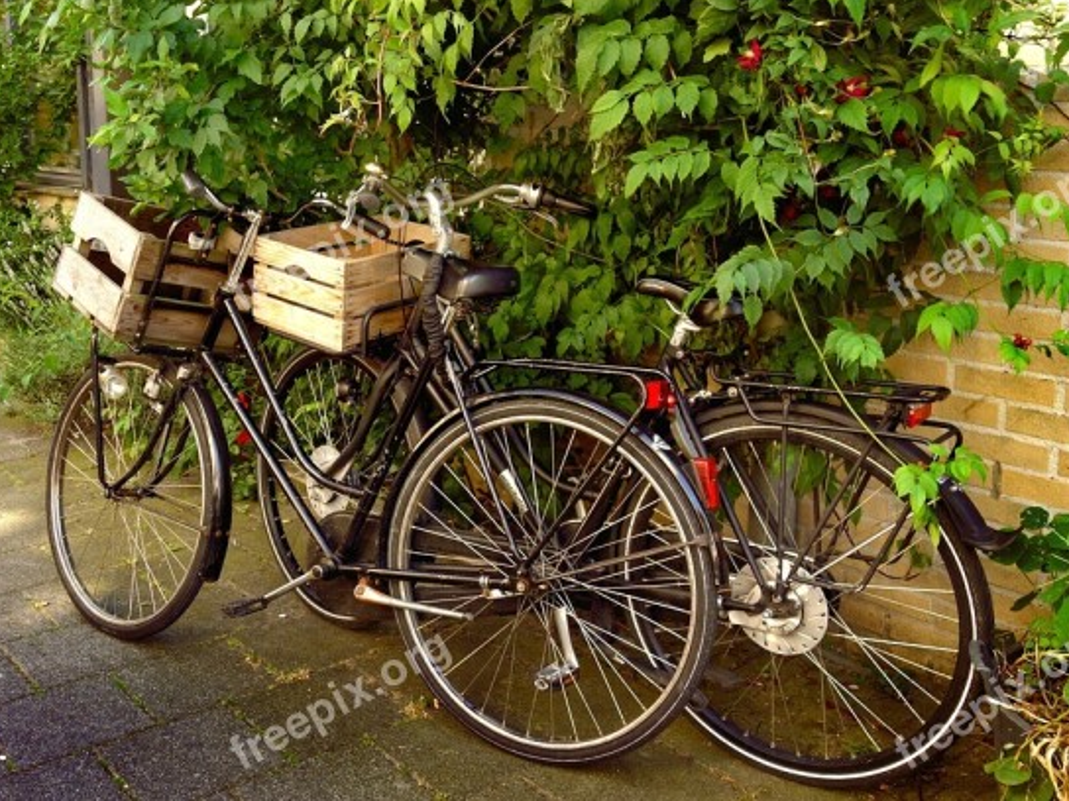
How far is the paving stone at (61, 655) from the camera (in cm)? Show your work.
Opposite edges: (12, 671), (128, 644)
Physical span ≈ 34.4 cm
Span in the image = √((128 - 12)² + (671 - 644)²) = 119 px
Focal length ≈ 1220 px
Depth = focal length × physical span / span in the image = 1220 × 34.4 / 119 = 352.7 cm
